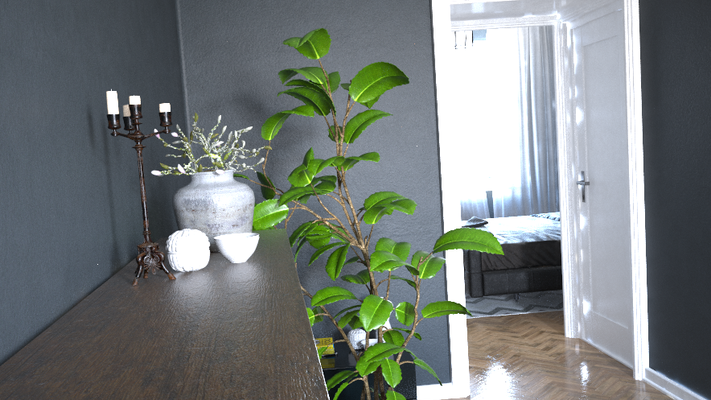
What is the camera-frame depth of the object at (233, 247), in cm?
179.9
